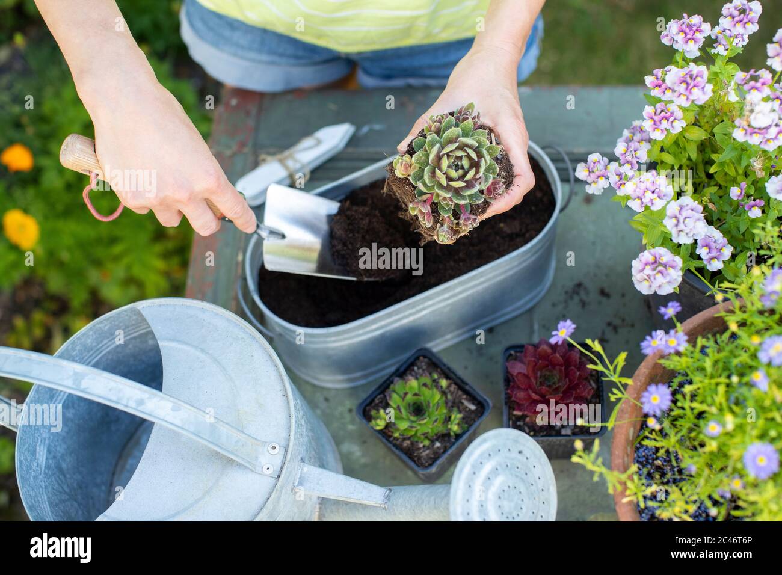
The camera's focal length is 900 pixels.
1. Could you tell me the width of the black plastic pot at <462, 438> in millimetres?
about 108 mm
2. Does the metal ring on handle at <569, 174> or the terracotta pot at <634, 409> sit farther from the camera?
the metal ring on handle
3. What's the distance to the black plastic pot at <462, 438> from the camera position in millimetres?
about 807 mm
